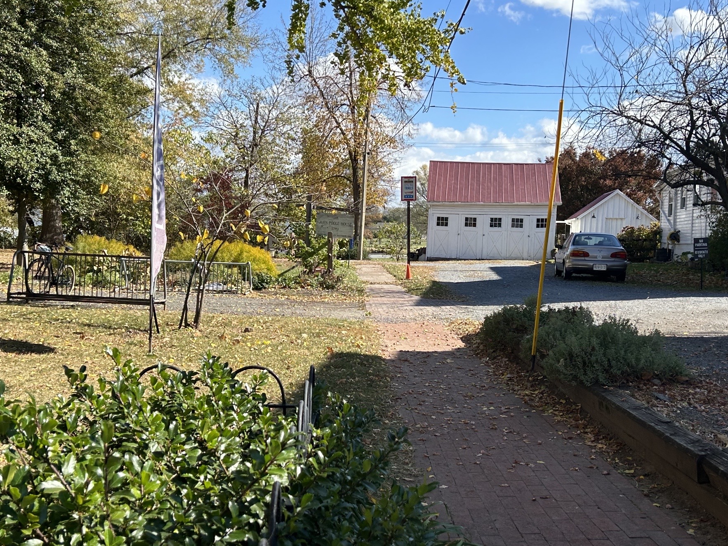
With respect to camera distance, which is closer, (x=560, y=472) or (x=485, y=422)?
(x=560, y=472)

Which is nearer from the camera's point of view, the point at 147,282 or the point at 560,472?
the point at 560,472

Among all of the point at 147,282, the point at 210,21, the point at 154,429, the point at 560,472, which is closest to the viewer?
the point at 154,429

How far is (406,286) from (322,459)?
57.4ft

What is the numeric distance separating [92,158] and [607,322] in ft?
52.9

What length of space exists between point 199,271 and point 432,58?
10615 millimetres

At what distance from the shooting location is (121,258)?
13.3 m

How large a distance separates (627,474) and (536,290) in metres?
13.9

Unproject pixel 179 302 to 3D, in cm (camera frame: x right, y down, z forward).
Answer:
(-409, 65, 1425)

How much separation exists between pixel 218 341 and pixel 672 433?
21.4 ft

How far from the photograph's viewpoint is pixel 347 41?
757cm

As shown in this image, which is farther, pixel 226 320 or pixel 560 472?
pixel 226 320

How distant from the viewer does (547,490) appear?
180 inches

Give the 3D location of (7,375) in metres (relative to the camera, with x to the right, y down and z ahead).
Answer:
(-3.79, 1.09, 6.82)

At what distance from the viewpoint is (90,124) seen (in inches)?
736

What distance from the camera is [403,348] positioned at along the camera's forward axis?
10.2 metres

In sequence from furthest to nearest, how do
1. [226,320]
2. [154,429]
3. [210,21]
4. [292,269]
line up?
[210,21]
[292,269]
[226,320]
[154,429]

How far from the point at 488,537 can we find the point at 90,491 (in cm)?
275

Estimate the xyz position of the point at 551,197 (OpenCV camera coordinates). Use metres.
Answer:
(2.13, -0.86, 7.28)

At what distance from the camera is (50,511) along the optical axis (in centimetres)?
174

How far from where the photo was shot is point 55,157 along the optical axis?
17801mm

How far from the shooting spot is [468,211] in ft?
118

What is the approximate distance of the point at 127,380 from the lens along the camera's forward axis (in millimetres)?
2819
